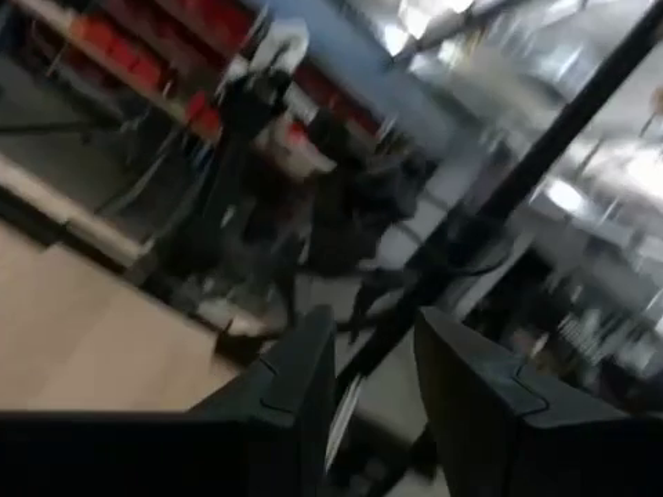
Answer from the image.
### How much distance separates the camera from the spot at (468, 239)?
About 0.674m.

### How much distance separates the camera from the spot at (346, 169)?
About 0.546m.

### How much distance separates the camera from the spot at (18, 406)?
About 0.294m.

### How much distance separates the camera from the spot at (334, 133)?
About 0.568m.

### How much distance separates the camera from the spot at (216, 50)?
About 3.945m.

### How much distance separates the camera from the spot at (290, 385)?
About 0.066m.

